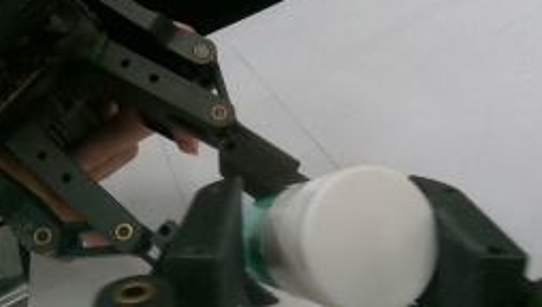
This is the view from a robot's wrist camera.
I want to know how far the white cap at x=355, y=239 is from the camera. (in inches) Answer in a sentence.
Answer: In camera coordinates, the white cap at x=355, y=239 has a depth of 3 in.
Hey, which is nearer the camera, the surface at x=429, y=273 or the surface at x=109, y=133? Answer in a sentence.
Answer: Between the surface at x=109, y=133 and the surface at x=429, y=273, the nearer to the camera turns out to be the surface at x=429, y=273.
Can you tell if the surface at x=331, y=256 is closer to the camera than the surface at x=282, y=50? Yes or no?
Answer: Yes.
Which object, the surface at x=77, y=101 or the surface at x=397, y=24, has more distance to the camera? Answer in a sentence.
Answer: In terms of distance to the camera, between the surface at x=77, y=101 and the surface at x=397, y=24 the larger belongs to the surface at x=397, y=24.
Tell me if the surface at x=511, y=126 is beyond 25 in from the camera. Yes or no?
Answer: No.
The surface at x=511, y=126 from the white cap at x=355, y=239, distance, in inches? Answer in a sentence.
Answer: The estimated distance from the white cap at x=355, y=239 to the surface at x=511, y=126 is 9 in.
